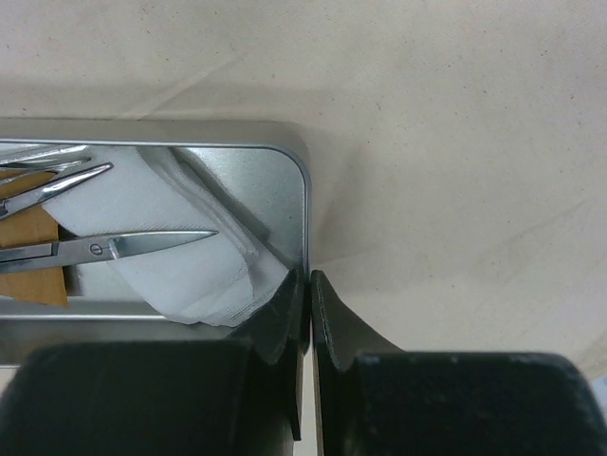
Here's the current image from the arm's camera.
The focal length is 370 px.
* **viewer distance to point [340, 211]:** 15.6 cm
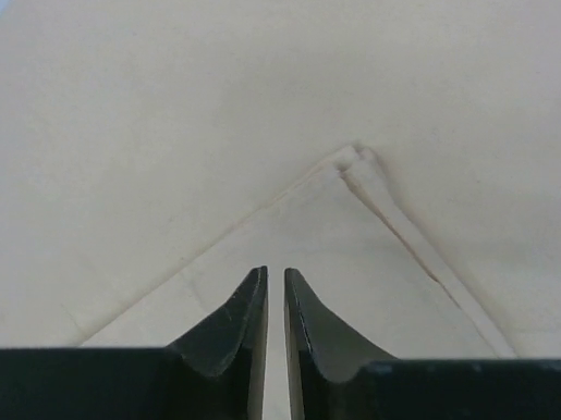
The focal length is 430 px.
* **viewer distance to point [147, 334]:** 24.3 cm
